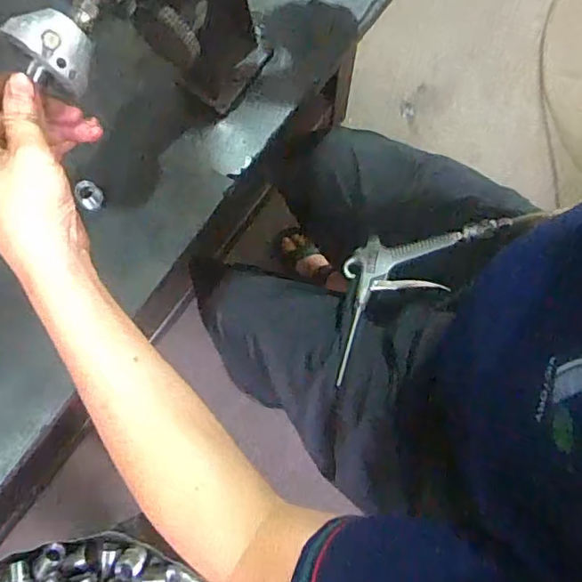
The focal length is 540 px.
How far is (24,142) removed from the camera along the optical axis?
29.8 centimetres

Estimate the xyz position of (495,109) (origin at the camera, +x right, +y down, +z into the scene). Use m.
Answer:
(0.445, -0.395, 1.185)

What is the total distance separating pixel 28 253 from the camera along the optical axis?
304 millimetres

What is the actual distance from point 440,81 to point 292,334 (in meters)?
0.825

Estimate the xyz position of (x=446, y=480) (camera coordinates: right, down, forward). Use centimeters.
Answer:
(14.7, 18.0, 51.4)

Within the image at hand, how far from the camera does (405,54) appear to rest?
1152 mm

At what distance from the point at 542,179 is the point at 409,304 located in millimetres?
785

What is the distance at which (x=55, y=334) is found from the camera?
31.2cm

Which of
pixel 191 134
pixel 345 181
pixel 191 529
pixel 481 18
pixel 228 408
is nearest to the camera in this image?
pixel 191 529

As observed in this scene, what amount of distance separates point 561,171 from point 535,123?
4.72 inches

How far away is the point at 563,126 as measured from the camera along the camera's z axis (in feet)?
3.875

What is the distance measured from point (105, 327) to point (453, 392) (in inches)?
14.68

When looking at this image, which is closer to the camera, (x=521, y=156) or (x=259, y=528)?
(x=259, y=528)

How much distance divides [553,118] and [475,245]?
2.551ft

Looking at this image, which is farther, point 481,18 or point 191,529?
point 481,18

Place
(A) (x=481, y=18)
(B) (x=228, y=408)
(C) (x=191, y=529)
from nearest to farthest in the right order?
(C) (x=191, y=529) < (B) (x=228, y=408) < (A) (x=481, y=18)

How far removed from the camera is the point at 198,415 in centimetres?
33.0

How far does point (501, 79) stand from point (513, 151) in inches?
6.11

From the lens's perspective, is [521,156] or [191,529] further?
[521,156]

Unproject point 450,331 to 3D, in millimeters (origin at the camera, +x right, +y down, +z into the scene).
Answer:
(168, 43, 571)

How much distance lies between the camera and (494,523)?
1.593 ft

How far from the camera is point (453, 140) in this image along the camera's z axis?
3.918 ft

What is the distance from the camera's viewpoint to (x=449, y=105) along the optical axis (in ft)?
3.880
